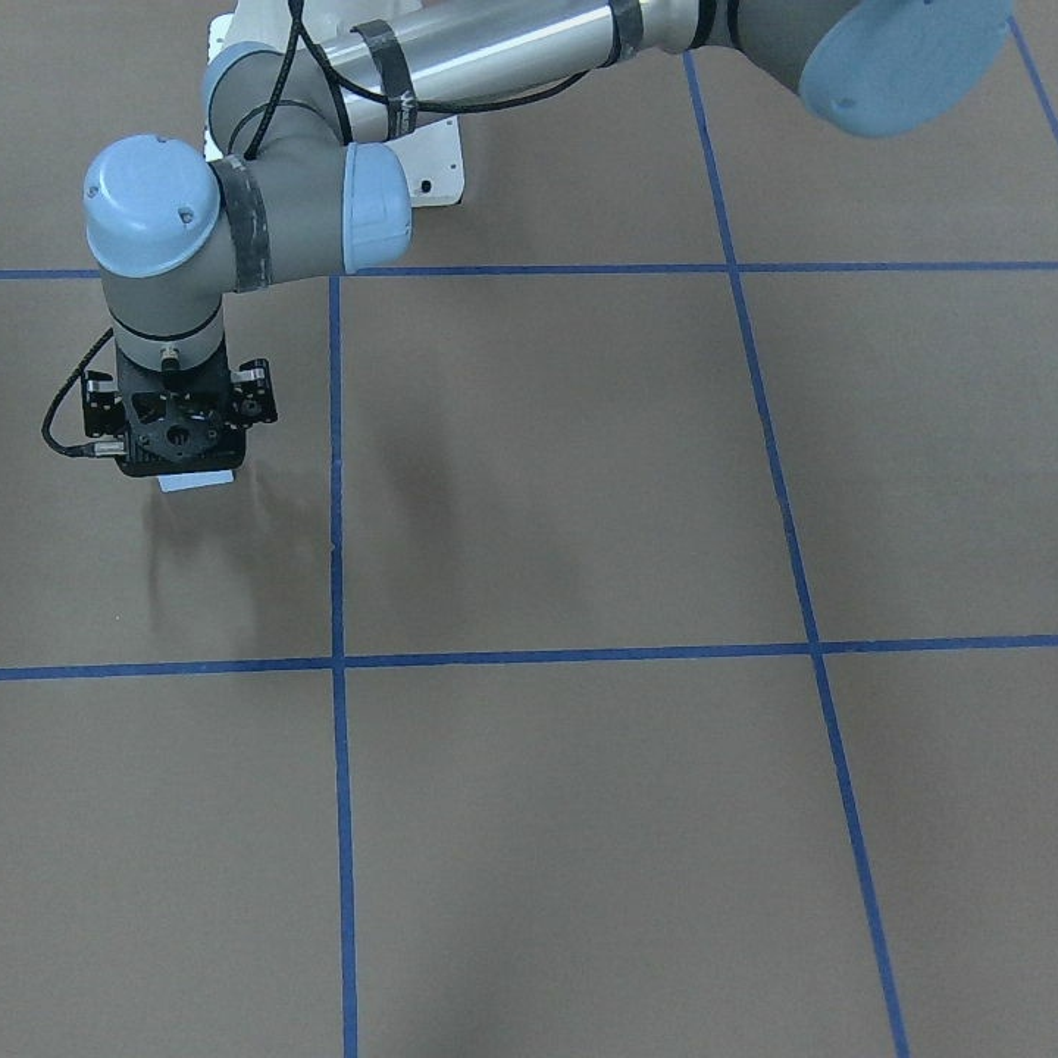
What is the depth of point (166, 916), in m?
0.750
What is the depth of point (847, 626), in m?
0.874
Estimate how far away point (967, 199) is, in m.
1.075
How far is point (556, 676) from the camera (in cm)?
83.8
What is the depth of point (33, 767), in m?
0.787
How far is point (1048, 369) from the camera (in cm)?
99.2
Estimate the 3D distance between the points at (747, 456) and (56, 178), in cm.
73.3
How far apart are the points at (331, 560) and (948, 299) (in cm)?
67.7
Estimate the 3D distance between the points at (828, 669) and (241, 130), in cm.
62.4
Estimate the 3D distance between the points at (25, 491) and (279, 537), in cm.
22.6
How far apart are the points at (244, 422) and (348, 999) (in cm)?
44.6
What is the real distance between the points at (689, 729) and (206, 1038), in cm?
43.4
